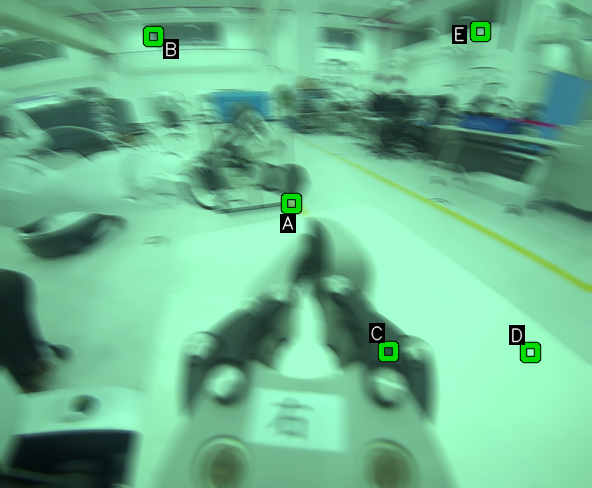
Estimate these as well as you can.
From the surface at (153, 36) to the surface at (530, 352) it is 9.01 m.
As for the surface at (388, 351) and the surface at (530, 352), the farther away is the surface at (530, 352).
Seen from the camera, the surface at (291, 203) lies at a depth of 2.71 m.
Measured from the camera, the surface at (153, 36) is 5.61 m away.
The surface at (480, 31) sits 4.64 m from the camera.
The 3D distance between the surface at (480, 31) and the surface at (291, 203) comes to 6.26 m.
